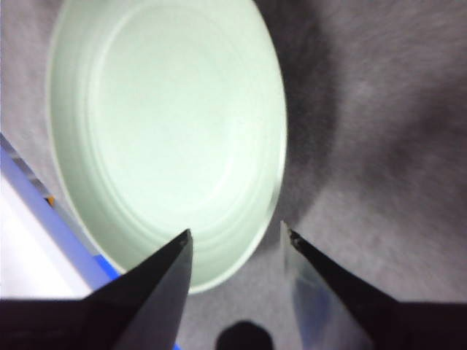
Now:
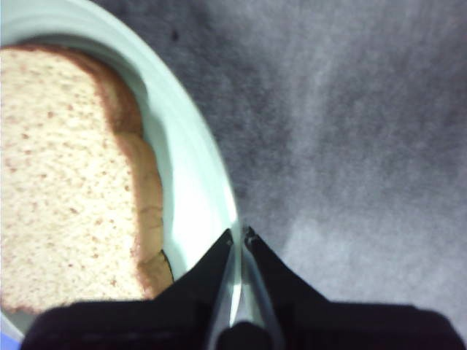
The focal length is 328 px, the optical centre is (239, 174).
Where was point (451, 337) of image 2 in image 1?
on the gripper
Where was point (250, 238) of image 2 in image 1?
on the gripper
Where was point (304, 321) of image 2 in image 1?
on the gripper
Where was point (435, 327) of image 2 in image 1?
on the gripper
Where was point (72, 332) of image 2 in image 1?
on the gripper
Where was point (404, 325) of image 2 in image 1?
on the gripper
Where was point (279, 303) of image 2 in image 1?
on the gripper
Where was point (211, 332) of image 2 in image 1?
on the gripper
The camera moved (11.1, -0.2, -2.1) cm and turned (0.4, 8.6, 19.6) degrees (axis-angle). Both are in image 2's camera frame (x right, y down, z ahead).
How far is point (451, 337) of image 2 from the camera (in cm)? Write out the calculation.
In image 1: it moves with the camera, so can't triangulate
Depth ≈ 5.4 cm
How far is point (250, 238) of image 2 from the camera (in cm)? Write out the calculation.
In image 1: it moves with the camera, so can't triangulate
Depth ≈ 11.9 cm
